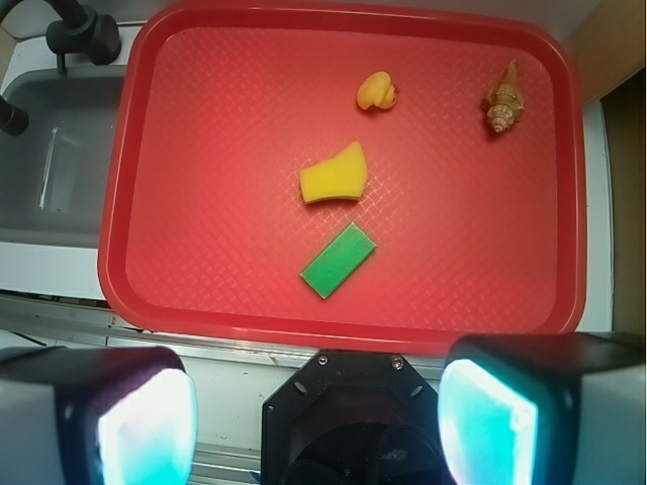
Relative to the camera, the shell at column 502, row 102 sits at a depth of 26.9 centimetres.
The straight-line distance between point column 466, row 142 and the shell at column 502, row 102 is 4.3 centimetres.
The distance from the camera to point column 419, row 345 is 26.3 centimetres.
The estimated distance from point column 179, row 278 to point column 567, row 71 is 39.9 centimetres.
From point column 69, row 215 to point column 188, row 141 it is 13.3 centimetres.
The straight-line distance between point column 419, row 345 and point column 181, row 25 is 35.9 centimetres.
